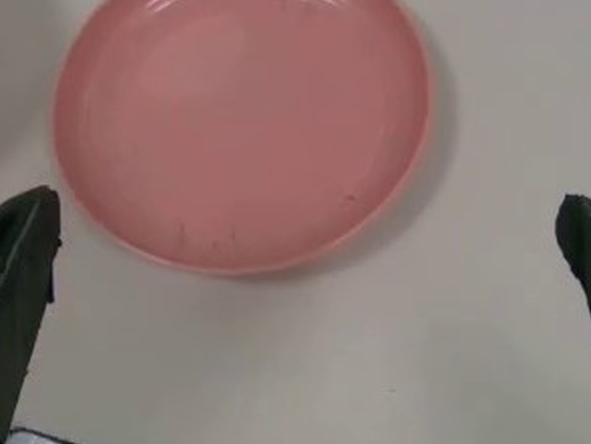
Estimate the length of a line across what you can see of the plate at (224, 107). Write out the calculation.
Actual size ≈ 18.0 cm
Edge pixels: (53, 107), (433, 107)
Apparent size = 433 - 53 = 380 px
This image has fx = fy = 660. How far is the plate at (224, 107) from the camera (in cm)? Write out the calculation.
Depth = focal length · actual size / apparent size = 660 · 18.0 / 380 = 31.3 cm
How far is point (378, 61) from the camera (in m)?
0.317
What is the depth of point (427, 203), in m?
0.295
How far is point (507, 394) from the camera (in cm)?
26.2
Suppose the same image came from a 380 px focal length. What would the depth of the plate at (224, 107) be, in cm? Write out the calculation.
Depth = focal length · actual size / apparent size = 380 · 18.0 / 380 = 18.0 cm
